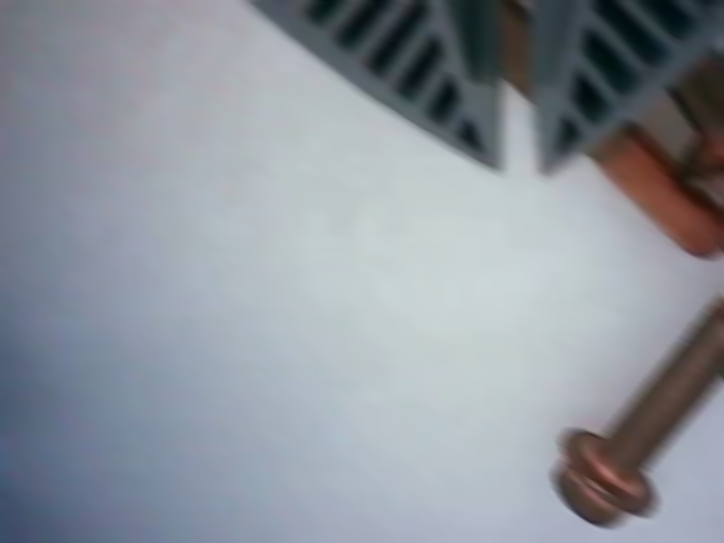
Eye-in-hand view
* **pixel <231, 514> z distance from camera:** 6.1 inches.
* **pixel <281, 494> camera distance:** 6.2 inches.
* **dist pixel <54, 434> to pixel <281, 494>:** 3.1 inches.
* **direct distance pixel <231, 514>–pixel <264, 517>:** 0.4 inches.
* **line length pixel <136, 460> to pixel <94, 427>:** 0.8 inches.
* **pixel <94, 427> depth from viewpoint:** 6.7 inches.
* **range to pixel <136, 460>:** 6.5 inches.
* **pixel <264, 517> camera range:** 6.1 inches.
